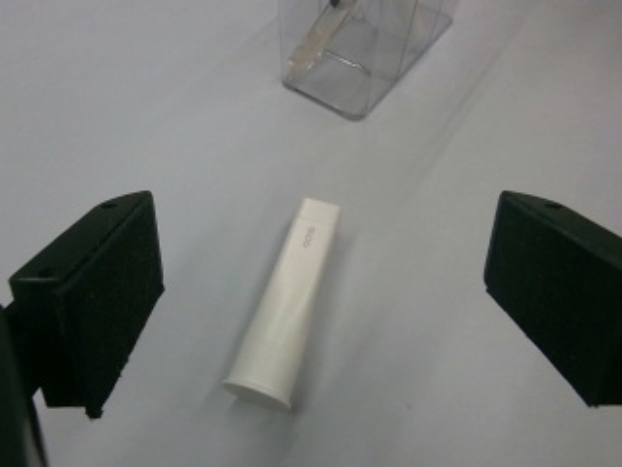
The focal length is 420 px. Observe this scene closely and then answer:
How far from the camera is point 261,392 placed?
14.6 cm

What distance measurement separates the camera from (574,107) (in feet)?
0.85

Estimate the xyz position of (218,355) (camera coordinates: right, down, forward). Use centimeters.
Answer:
(-3.9, 5.1, 17.6)

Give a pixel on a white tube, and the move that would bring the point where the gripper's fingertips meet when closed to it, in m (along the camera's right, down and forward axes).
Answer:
[288, 308], offset (-0.014, 0.023, 0.052)

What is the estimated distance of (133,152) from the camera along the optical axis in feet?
0.76

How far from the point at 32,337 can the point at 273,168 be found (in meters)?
0.17

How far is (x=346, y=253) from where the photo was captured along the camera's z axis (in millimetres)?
203

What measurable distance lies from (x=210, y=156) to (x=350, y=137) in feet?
0.26

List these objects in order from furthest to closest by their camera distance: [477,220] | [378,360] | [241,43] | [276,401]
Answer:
[241,43]
[477,220]
[378,360]
[276,401]

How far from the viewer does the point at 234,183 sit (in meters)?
0.22

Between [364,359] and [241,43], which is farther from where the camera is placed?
[241,43]

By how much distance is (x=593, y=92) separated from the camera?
0.874 feet

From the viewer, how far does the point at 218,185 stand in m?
0.22

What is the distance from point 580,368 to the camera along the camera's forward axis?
0.08 meters

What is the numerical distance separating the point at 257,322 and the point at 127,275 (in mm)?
84

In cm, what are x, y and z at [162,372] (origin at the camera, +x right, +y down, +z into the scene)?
(-6.2, 5.7, 17.1)

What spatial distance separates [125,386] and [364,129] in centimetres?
18.0

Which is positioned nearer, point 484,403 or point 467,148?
point 484,403
